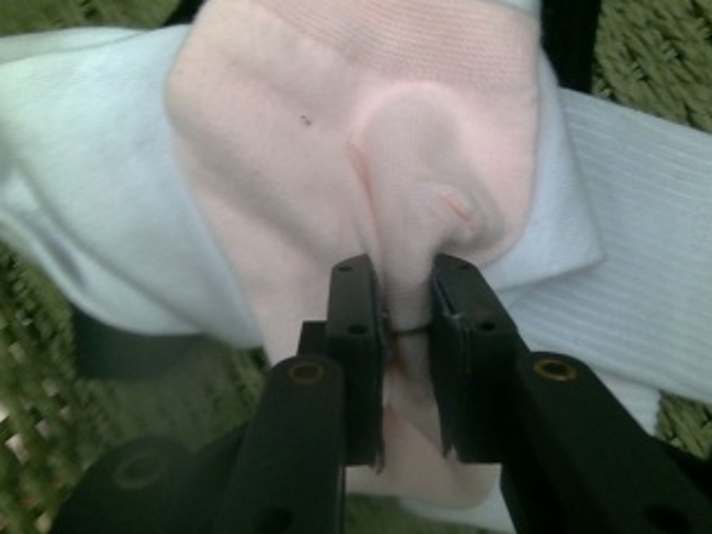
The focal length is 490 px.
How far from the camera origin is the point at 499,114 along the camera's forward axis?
0.089 m

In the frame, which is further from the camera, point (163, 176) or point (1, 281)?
point (1, 281)

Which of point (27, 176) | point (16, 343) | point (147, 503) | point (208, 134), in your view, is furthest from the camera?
point (16, 343)

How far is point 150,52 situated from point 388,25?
0.201ft

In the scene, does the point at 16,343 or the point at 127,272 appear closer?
the point at 127,272

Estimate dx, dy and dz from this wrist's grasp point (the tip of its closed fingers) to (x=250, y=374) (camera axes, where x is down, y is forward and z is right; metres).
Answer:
(0.027, 0.035, -0.041)

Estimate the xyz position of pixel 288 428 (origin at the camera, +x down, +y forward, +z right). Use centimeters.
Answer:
(2.0, 6.0, -0.8)

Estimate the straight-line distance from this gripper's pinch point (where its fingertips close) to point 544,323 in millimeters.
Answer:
41

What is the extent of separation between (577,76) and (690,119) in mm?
34

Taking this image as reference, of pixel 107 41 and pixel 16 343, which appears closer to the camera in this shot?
pixel 107 41

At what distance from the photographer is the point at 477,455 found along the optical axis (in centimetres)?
7.9

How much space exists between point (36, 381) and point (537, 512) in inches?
5.64

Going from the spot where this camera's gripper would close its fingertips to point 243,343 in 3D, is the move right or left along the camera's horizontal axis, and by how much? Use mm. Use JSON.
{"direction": "left", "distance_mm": 36}

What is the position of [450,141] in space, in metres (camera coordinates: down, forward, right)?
(-0.023, 0.089, 0.017)

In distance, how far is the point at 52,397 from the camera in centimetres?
14.6

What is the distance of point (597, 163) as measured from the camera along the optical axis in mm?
126

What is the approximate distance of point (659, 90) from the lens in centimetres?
13.5

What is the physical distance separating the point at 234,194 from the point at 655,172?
10.9 cm

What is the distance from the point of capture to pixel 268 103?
89mm

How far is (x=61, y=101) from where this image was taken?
0.365ft

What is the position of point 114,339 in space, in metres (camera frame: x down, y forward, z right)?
(0.022, 0.144, -0.072)

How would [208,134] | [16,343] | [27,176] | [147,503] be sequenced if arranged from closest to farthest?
1. [147,503]
2. [208,134]
3. [27,176]
4. [16,343]

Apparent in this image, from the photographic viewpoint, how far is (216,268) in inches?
4.40

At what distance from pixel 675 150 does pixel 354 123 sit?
0.093m

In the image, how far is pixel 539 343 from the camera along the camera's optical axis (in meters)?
0.124

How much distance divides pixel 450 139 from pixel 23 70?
0.098 m

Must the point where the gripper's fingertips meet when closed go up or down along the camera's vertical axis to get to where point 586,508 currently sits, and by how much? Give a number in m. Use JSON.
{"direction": "down", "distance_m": 0.018}
